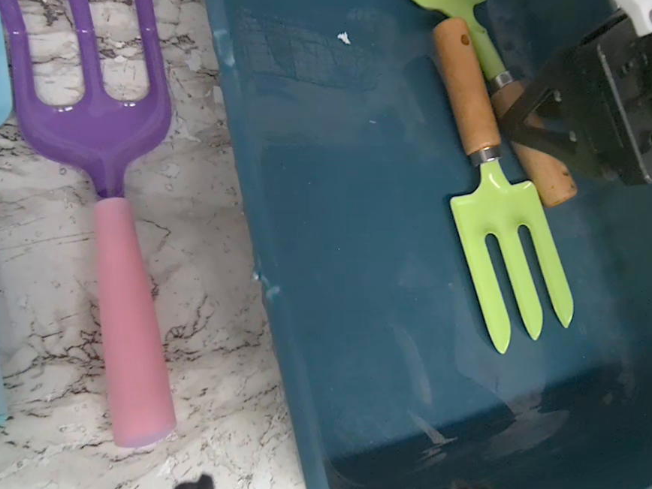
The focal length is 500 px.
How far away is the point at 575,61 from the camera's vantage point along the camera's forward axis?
222mm

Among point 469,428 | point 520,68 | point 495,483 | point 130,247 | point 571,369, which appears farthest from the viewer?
point 520,68

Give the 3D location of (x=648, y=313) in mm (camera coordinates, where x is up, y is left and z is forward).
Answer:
(-38, -195, 306)

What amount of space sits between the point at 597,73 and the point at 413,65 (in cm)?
13.2

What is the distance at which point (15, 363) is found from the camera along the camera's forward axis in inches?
8.76

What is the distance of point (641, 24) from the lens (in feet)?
0.67

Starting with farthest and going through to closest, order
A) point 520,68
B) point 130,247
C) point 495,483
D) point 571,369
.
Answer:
point 520,68, point 571,369, point 495,483, point 130,247

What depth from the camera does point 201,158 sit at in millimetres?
270

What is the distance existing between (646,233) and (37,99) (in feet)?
1.13

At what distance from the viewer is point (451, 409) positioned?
0.28 m

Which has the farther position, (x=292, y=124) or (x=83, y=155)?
(x=292, y=124)

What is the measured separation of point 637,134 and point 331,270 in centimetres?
15.5

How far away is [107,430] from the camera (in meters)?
0.23

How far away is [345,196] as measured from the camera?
0.29 metres

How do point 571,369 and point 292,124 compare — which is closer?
point 292,124

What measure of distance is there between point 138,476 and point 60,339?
0.07 metres

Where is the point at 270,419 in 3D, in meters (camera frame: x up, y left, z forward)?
(-0.079, 0.027, 0.250)

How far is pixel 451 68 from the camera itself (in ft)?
1.01

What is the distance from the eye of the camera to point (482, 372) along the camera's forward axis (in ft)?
0.95

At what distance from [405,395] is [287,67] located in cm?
18.6

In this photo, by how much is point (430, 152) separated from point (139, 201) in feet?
0.57

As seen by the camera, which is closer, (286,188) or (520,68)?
(286,188)

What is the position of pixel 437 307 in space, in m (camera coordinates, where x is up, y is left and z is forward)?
(-0.033, -0.064, 0.290)
